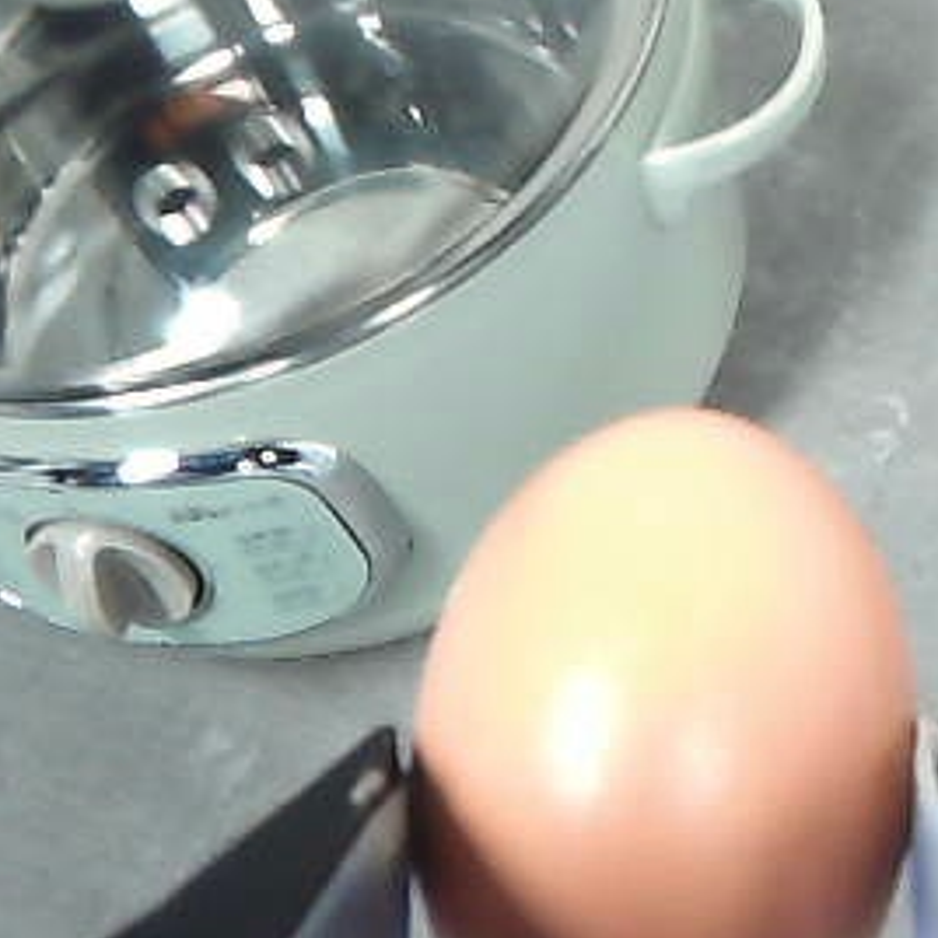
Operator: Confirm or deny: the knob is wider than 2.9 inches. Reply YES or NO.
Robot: NO.
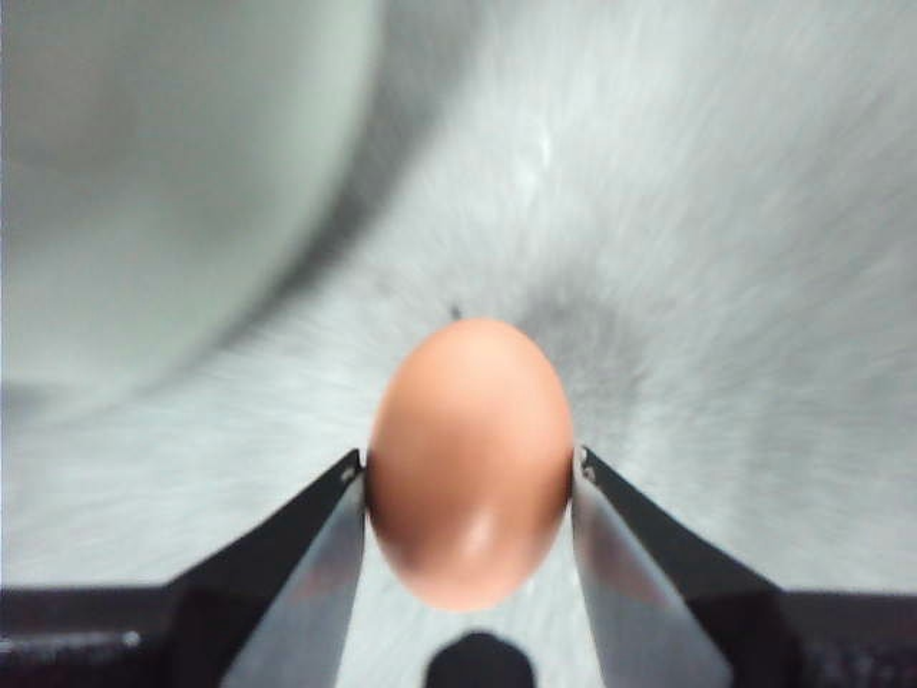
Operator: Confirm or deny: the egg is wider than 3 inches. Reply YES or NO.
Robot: NO.
